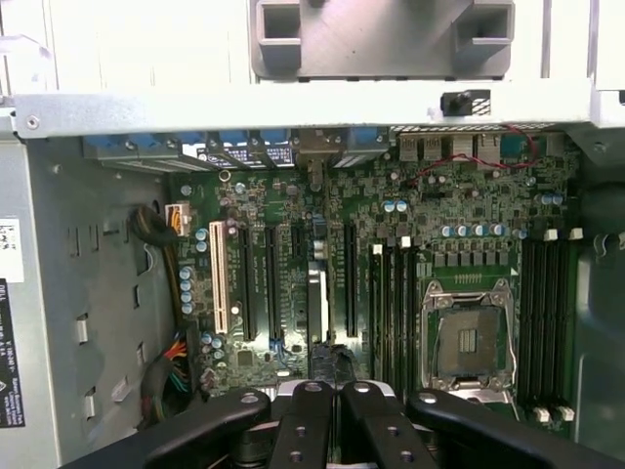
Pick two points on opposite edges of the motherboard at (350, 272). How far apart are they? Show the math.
Real size: about 32.0 cm
Edge pixels: (179, 265), (574, 282)
Size in pixels = sqrt((574 - 179)^2 + (282 - 265)^2) = 395 px
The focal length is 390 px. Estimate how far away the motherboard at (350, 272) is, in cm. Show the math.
Depth = focal length * real size / size in pixels = 390 * 32.0 / 395 = 31.6 cm
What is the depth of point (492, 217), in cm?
30.5
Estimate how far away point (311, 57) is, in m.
0.302
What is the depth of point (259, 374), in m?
0.313
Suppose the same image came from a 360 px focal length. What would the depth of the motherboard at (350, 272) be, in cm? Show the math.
Depth = focal length * real size / size in pixels = 360 * 32.0 / 395 = 29.2 cm
